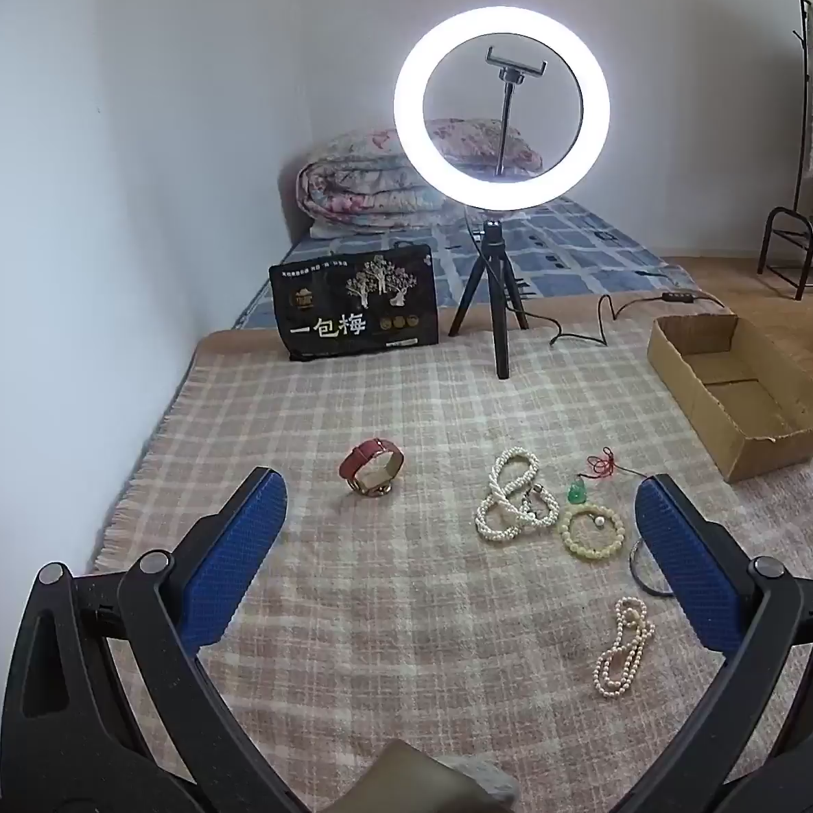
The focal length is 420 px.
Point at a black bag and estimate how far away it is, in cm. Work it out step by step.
Position in the image: (346, 303)
Endpoints: (275, 313), (435, 292)
Size in the image = √((435 - 275)² + (313 - 292)²) = 161 px
Actual size ≈ 23.6 cm
Distance = focal length × actual size / size in the image = 420 × 23.6 / 161 = 61.6 cm
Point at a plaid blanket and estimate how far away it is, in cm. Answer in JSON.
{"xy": [380, 622], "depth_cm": 28.0}
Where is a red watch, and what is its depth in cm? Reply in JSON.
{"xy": [376, 483], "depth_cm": 40.3}
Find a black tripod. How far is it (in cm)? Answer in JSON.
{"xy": [490, 254], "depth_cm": 55.0}
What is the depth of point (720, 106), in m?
1.50
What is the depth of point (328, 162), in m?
1.09
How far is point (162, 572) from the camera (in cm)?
6.0
